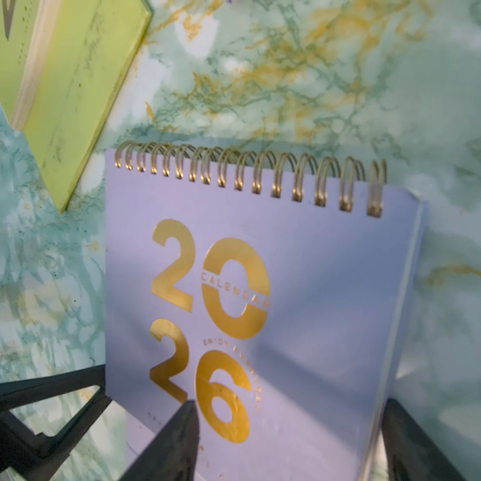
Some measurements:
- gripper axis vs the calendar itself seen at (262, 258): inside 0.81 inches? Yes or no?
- no
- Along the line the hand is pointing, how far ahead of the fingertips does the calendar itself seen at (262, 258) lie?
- 1.1 inches
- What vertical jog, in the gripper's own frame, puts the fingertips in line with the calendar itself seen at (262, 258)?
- up 1.6 inches
